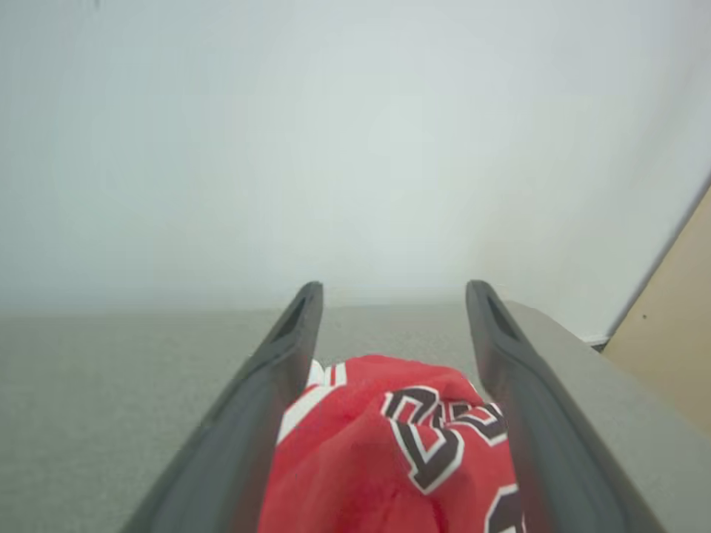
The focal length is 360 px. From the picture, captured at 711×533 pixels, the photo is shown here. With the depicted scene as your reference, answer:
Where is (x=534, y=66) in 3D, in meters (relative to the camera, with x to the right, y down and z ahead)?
(0.289, -0.325, 0.556)

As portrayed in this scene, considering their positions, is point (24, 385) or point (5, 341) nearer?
point (24, 385)

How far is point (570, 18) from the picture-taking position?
0.537m

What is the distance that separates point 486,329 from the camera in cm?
8.3

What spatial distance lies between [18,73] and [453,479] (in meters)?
0.480

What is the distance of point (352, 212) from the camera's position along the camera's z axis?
551mm

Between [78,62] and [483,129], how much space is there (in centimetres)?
52.3

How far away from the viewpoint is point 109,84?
1.229 feet

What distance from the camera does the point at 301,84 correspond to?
445mm

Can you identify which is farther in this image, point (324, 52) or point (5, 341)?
point (324, 52)

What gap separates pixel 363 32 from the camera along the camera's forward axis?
445mm

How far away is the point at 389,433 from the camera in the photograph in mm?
133

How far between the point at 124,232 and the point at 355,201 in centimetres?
29.6

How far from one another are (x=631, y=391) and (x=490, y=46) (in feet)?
1.797

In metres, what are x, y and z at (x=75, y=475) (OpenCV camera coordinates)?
(-0.148, 0.111, 0.190)

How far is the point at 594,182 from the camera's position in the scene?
0.747 meters

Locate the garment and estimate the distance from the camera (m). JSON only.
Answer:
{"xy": [375, 460], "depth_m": 0.132}

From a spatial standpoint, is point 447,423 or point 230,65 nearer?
point 447,423
